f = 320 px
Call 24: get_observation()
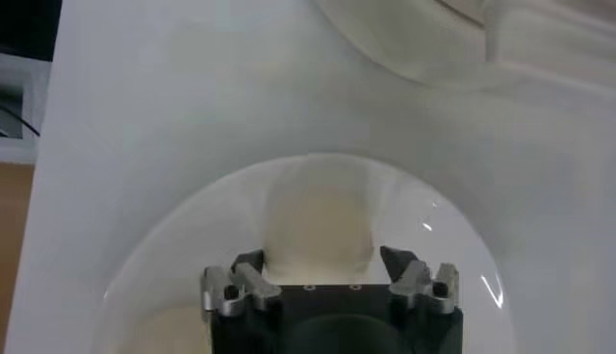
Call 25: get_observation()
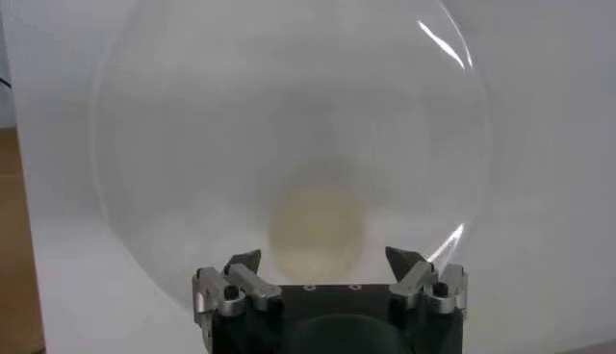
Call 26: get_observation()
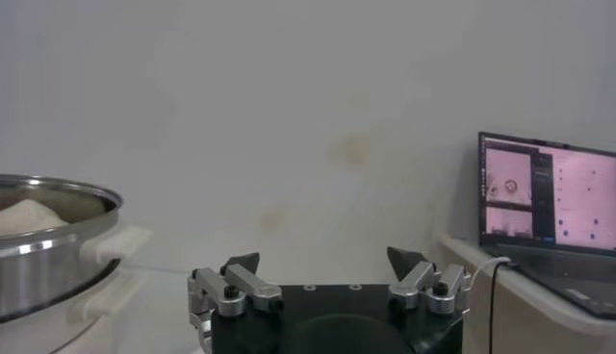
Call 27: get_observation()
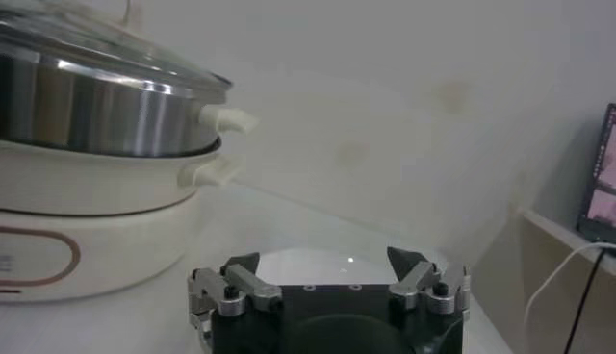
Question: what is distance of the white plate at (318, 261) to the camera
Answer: 45.8 cm

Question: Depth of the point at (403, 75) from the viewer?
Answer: 63.4 cm

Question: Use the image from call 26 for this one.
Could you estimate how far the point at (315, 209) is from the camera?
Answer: 71.8 cm

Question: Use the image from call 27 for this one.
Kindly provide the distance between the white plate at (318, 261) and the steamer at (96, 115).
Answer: 32.6 cm

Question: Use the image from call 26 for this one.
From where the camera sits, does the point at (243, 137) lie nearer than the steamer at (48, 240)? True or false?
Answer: false

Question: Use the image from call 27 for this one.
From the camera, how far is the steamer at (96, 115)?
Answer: 23.1 cm

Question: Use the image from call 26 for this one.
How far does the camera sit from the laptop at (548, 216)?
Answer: 69.4 cm

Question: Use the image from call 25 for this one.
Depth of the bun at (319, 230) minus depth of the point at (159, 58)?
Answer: 4.9 cm

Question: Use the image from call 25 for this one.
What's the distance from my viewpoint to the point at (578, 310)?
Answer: 34.7 cm

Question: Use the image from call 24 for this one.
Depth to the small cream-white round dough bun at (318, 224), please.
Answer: 23.2 cm

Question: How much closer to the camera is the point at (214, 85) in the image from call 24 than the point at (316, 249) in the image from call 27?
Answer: 29.2 cm

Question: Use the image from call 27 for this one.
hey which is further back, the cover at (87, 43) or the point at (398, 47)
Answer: the point at (398, 47)

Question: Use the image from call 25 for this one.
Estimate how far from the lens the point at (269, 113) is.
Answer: 25.5 cm

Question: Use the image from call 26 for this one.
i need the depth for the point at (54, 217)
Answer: 42.4 cm

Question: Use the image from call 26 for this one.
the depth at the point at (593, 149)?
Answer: 75.7 cm

